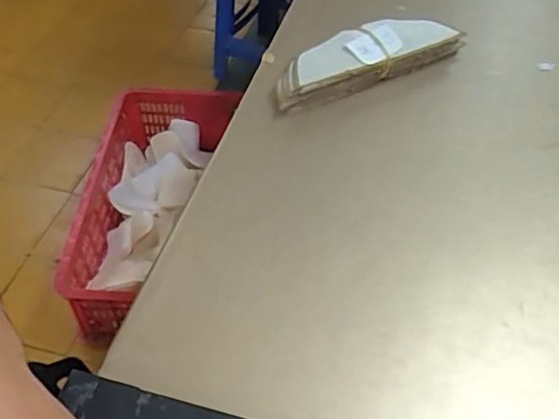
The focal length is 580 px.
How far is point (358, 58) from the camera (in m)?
0.52
